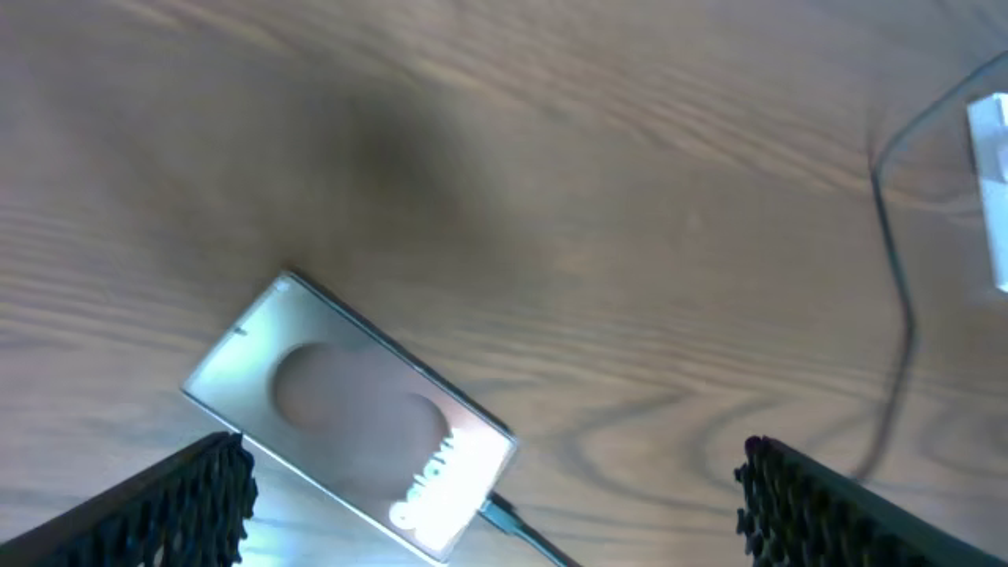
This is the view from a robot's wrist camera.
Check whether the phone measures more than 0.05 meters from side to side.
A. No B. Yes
B.
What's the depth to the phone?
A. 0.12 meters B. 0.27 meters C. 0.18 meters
B.
